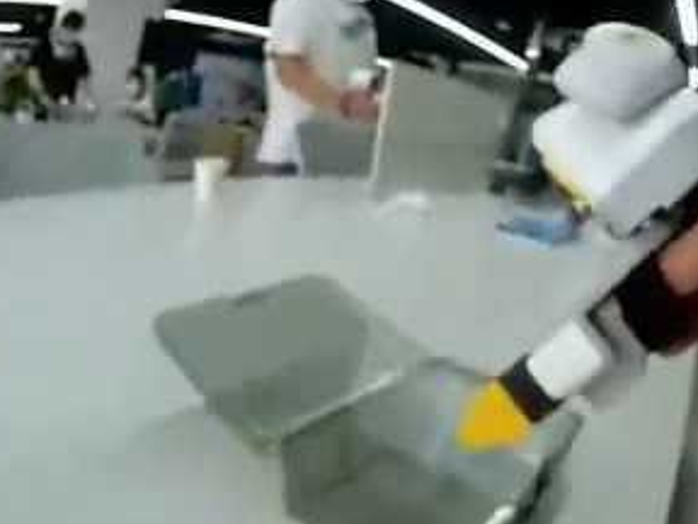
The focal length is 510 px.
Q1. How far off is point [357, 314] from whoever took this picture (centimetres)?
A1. The depth is 40.6 cm.

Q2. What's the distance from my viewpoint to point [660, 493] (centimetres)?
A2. About 28.6 cm from the camera.

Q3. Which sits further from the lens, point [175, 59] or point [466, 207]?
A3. Point [175, 59] is more distant.

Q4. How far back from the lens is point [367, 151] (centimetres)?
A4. Approximately 181.0 cm.

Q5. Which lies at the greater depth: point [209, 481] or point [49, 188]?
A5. point [49, 188]

